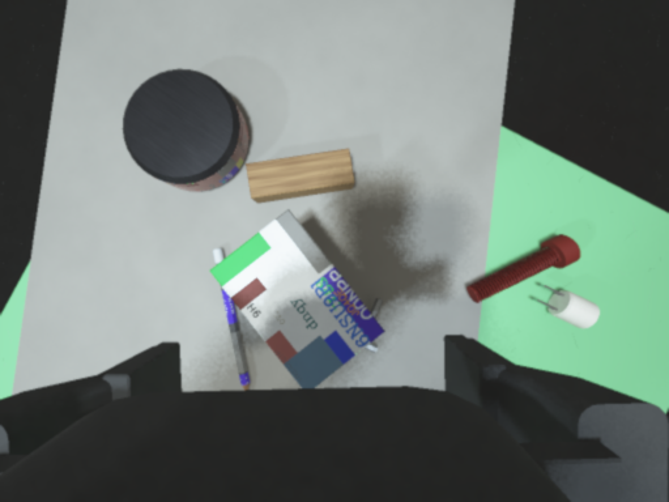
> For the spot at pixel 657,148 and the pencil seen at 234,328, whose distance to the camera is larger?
My answer is the spot at pixel 657,148.
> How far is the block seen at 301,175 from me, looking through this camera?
I'd estimate 24.1 cm.
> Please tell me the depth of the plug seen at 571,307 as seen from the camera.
Close to 24.4 cm.
